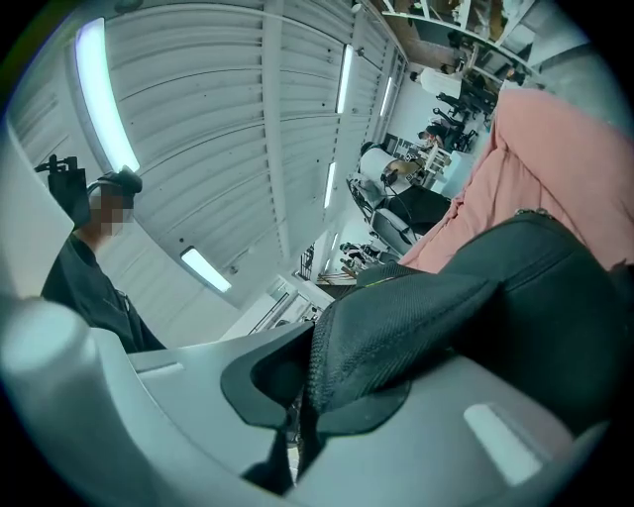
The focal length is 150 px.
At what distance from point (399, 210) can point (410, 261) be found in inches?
26.60

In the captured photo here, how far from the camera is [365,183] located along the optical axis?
1.070 meters

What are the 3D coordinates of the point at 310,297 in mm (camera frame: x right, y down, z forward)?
(-224, 1209, 3711)

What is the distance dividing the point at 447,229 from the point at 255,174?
96.30 inches

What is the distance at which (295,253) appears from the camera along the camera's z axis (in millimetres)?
4552

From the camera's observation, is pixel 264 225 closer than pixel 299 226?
Yes

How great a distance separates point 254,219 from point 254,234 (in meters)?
0.343

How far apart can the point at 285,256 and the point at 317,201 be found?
186.9cm

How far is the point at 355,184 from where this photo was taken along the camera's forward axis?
1.120 metres

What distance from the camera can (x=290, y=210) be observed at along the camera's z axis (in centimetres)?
338.7

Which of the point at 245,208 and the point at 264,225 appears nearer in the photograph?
the point at 245,208

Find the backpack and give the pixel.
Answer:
[397,318]

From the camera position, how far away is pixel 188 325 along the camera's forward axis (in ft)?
7.268

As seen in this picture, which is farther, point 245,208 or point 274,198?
point 274,198

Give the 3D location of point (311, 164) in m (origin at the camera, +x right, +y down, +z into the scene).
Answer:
(-0.173, -1.891, 3.051)

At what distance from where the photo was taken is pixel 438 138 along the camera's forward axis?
2510mm

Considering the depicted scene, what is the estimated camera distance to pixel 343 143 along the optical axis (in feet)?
11.474

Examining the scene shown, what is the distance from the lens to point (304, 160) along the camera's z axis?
279.5 cm
